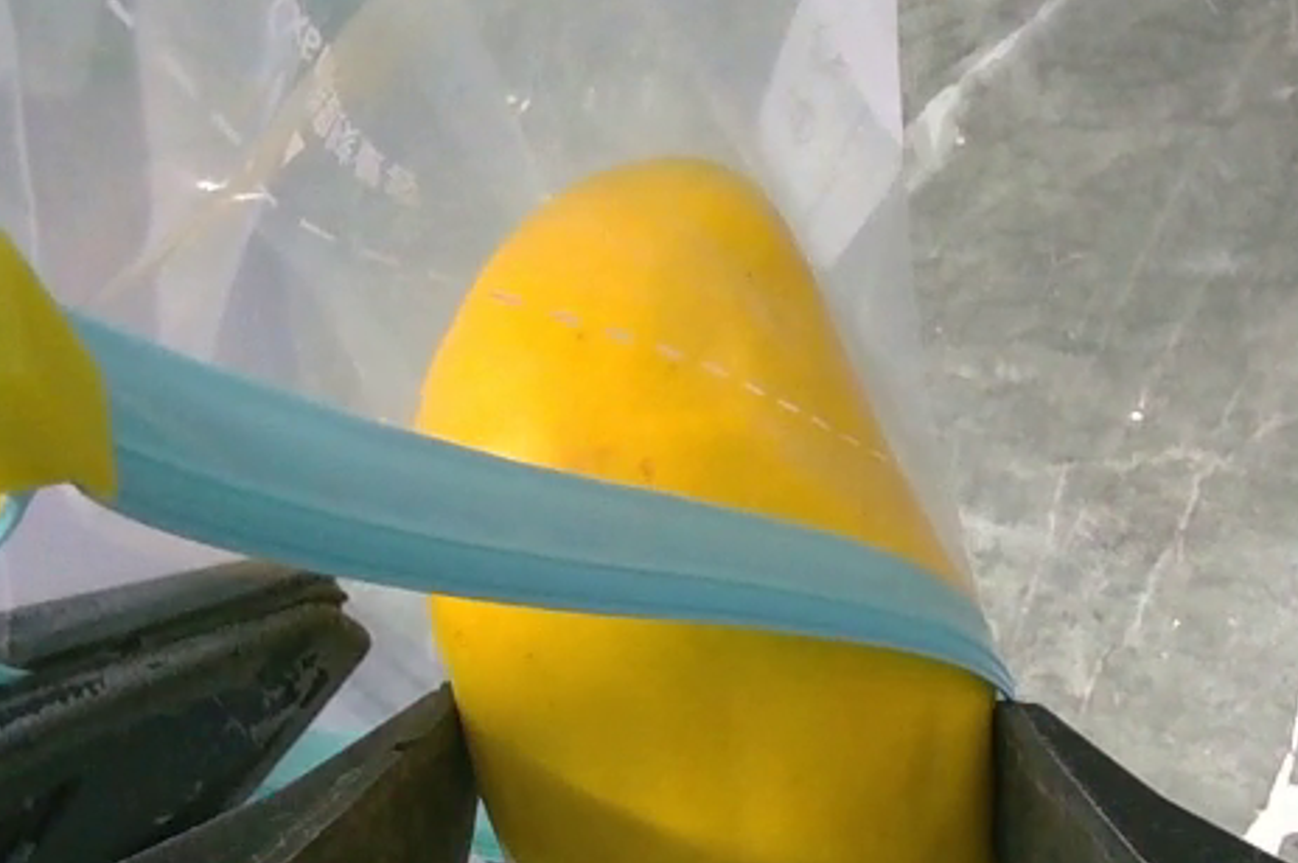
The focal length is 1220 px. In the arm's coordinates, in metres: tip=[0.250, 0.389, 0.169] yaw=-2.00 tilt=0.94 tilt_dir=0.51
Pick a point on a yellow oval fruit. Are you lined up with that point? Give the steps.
Yellow oval fruit: at (716, 662)
Where the gripper would land if lowered straight down: (743, 721)
Error right in the picture ≈ 0.018 m, after correcting for the viewing angle (in raw pixels, the point is left of the landing spot)
Error up in the picture ≈ 0.020 m
Picture right, in the arm's axes = (cos(yaw), sin(yaw)) = (cos(-2.00), sin(-2.00)) = (-0.416, -0.909)
Picture up, in the arm's axes = (-sin(yaw), cos(yaw)) = (0.909, -0.416)
Move = error right × picture right + error up × picture up = 0.018 × (-0.416, -0.909) + 0.020 × (0.909, -0.416) = (0.011, -0.025) m
Goal = tip + move = (0.250, 0.389) + (0.011, -0.025) = (0.261, 0.364) m
Length of the move = √(0.011² + (-0.025)²) = 0.027 m
Lined up (within 0.02 m)? 0.027 ≥ 0.02, so no
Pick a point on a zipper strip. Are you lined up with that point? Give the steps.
Zipper strip: at (424, 502)
Where the gripper would land if lowered straight down: (743, 721)
Error right in the picture ≈ 0.009 m, after correcting for the viewing angle (in raw pixels, the point is left of the landing spot)
Error up in the picture ≈ 0.040 m
Picture right, in the arm's axes = (cos(yaw), sin(yaw)) = (cos(-2.00), sin(-2.00)) = (-0.416, -0.909)
Picture up, in the arm's axes = (-sin(yaw), cos(yaw)) = (0.909, -0.416)
Move = error right × picture right + error up × picture up = 0.009 × (-0.416, -0.909) + 0.040 × (0.909, -0.416) = (0.033, -0.025) m
Goal = tip + move = (0.250, 0.389) + (0.033, -0.025) = (0.283, 0.364) m
Length of the move = √(0.033² + (-0.025)²) = 0.041 m
Lined up (within 0.02 m)? 0.041 ≥ 0.02, so no
